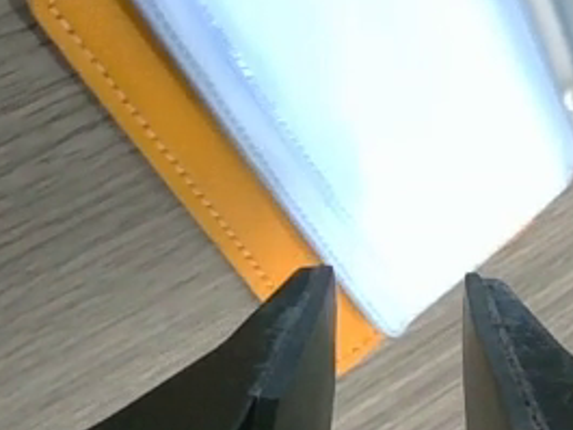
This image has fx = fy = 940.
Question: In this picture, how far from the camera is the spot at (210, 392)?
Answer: About 0.096 m.

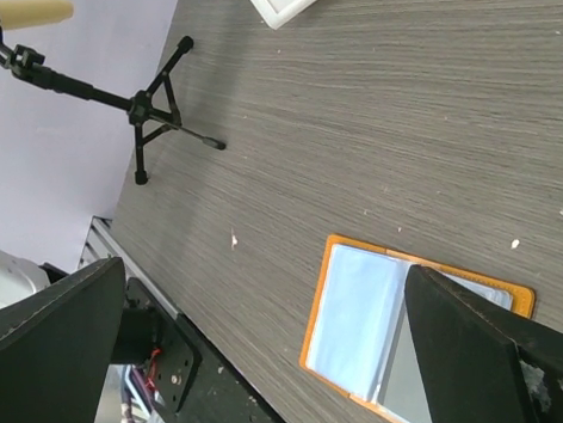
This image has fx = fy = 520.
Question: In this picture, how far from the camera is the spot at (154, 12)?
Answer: About 0.760 m.

